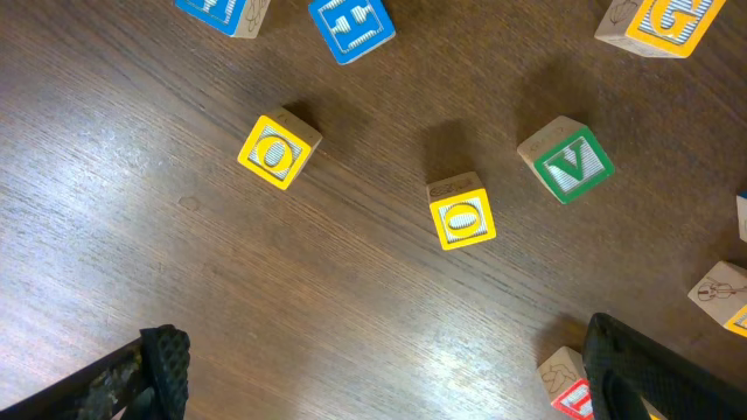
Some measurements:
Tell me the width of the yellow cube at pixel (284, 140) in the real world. ~1.2 inches.
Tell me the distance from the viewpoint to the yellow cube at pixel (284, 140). ~7.6 inches.
